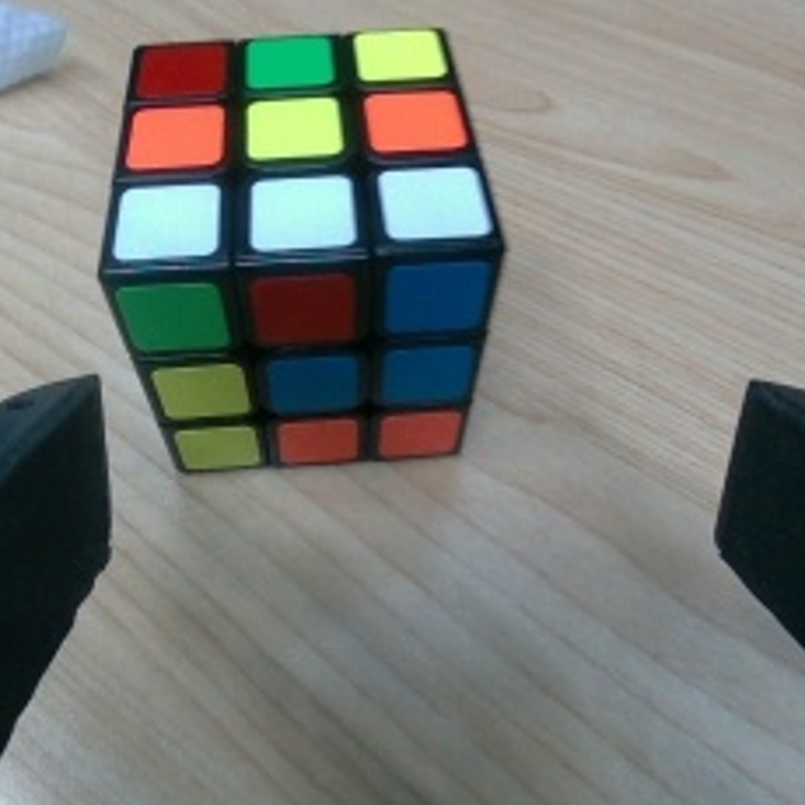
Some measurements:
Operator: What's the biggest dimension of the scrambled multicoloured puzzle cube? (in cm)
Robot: 7.2
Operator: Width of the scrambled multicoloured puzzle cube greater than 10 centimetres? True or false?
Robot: False.
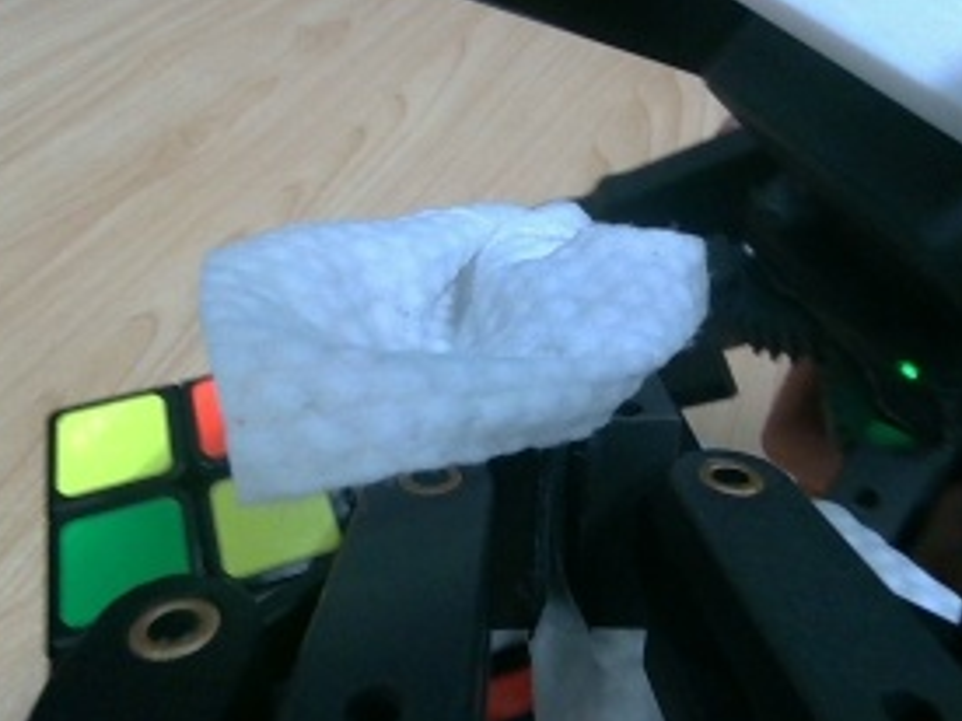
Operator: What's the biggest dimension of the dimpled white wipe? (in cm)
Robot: 5.5
